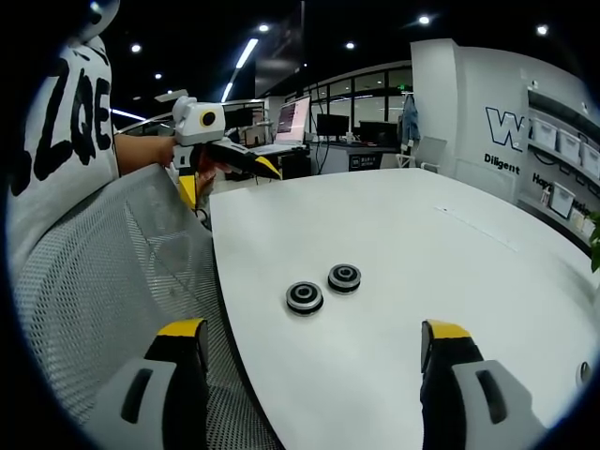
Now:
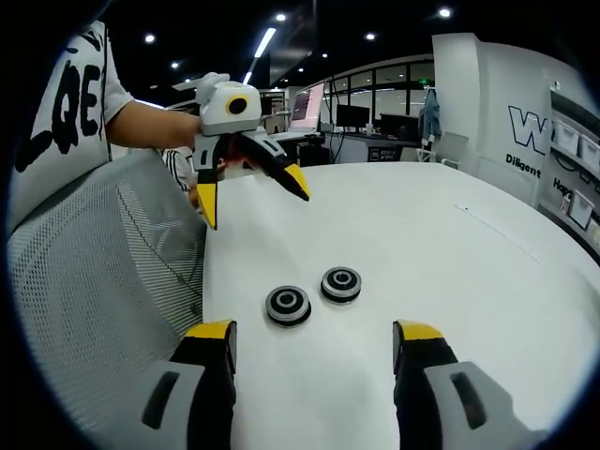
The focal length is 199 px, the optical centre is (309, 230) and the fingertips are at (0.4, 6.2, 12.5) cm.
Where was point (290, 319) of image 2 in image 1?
[307, 307]
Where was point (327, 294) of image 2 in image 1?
[334, 286]
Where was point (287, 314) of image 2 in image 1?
[305, 304]
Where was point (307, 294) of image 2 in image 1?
[319, 287]
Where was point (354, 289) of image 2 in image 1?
[356, 280]
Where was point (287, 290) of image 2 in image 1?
[303, 284]
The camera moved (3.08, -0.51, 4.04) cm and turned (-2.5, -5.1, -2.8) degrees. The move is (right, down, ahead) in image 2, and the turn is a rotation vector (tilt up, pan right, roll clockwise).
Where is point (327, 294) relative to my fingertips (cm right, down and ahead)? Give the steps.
Same point in image 1: (334, 286)
Lens distortion: small
Corrected for the turn = (334, 286) rotated by (2.5, 5.1, 2.8) degrees = (349, 279)
Disparity in x = 349 - 327 = 22 px
Pixels from centre = 349 - 309 = 40 px
Depth = (focal length * move right - pixels from centre * move ahead) / disparity = (199 * 3.08 - 40 * 4.04) / 22 = (612.92 - 161.6) / 22 = 451.32 / 22 = 20.5 cm
Right of the camera ≈ 2.0 cm
Down from the camera ≈ 7.0 cm
Offset = (right, down, depth) - fingertips = (2.0, 7.0, 20.5) - (0.4, 6.2, 12.5) = (1.6, 0.8, 8.0) cm
Between the fingers? no
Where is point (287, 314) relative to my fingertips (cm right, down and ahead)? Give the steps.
Same point in image 1: (305, 304)
Lens distortion: small
Corrected for the turn = (305, 304) rotated by (2.5, 5.1, 2.8) degrees = (319, 295)
Disparity in x = 319 - 287 = 32 px
Pixels from centre = 319 - 309 = 10 px
Depth = (focal length * move right - pixels from centre * move ahead) / disparity = (199 * 3.08 - 10 * 4.04) / 32 = (612.92 - 40.4) / 32 = 572.52 / 32 = 17.9 cm
Right of the camera ≈ -2.1 cm
Down from the camera ≈ 8.2 cm
Offset = (right, down, depth) - fingertips = (-2.1, 8.2, 17.9) - (0.4, 6.2, 12.5) = (-2.5, 2.0, 5.4) cm
Between the fingers? no
